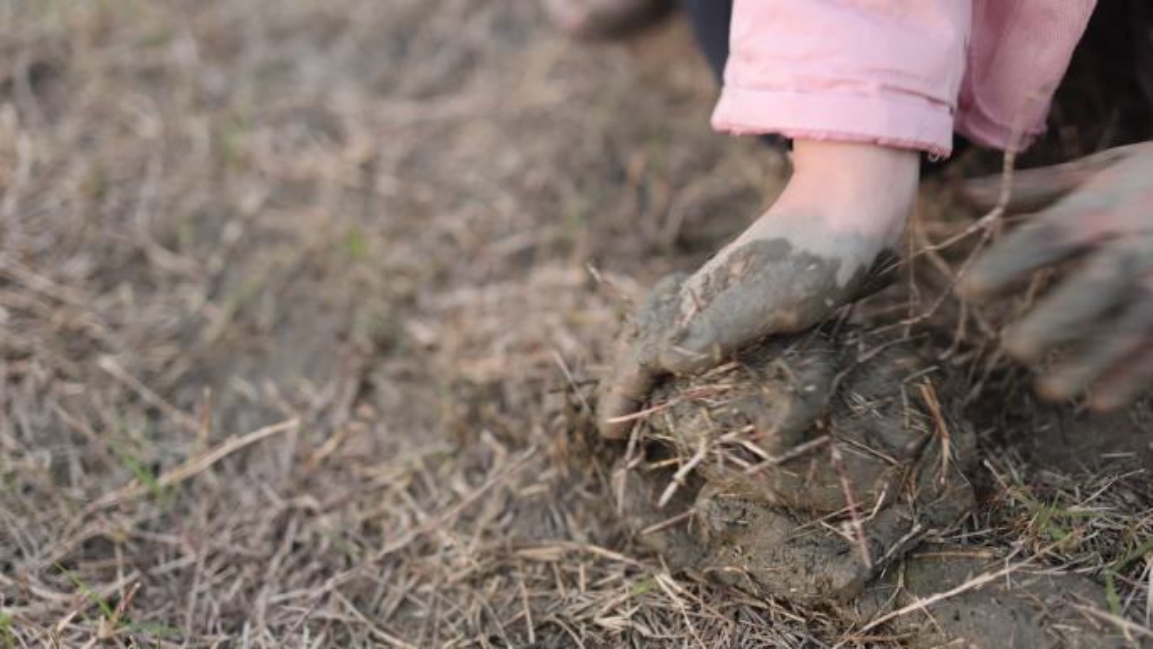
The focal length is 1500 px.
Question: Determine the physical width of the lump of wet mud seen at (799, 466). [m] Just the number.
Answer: 0.130

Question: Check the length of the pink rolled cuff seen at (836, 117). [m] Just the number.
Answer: 0.085

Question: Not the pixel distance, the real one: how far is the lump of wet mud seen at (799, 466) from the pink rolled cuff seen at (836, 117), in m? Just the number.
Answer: 0.127

